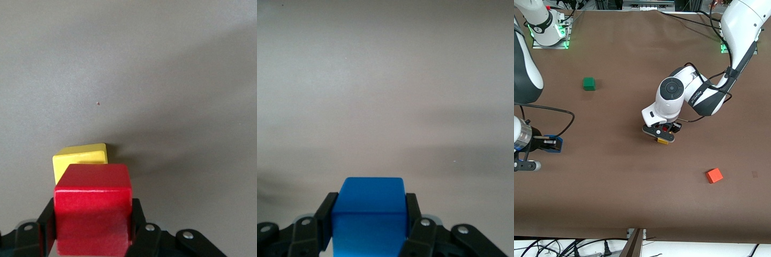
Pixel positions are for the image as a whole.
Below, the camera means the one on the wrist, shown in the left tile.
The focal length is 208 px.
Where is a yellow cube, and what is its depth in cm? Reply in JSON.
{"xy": [81, 158], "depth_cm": 19.1}
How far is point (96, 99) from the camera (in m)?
0.229
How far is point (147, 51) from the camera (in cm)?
22.3
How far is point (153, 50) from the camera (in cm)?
22.3
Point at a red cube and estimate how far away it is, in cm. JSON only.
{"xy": [92, 208], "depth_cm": 13.2}
